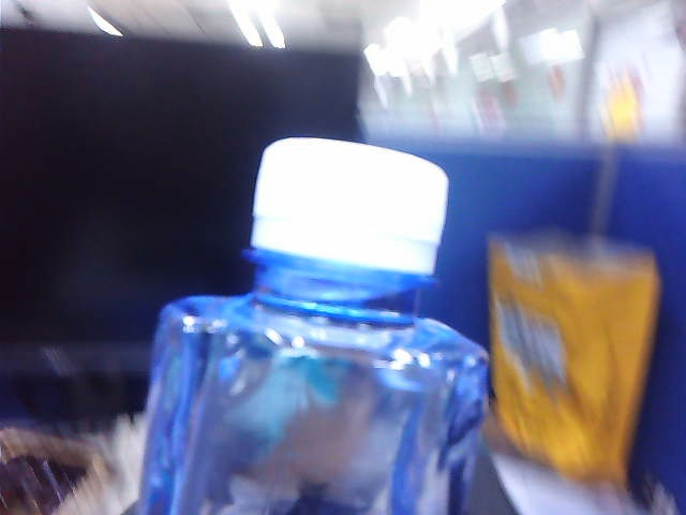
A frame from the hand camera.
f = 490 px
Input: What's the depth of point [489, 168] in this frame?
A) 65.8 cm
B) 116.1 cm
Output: A
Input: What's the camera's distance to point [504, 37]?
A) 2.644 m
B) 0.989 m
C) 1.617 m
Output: A
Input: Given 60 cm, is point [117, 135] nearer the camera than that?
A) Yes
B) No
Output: A
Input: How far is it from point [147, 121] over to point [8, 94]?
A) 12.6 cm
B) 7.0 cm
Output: A
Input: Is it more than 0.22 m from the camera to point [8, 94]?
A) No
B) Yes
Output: B
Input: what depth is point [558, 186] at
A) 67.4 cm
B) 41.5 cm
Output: A
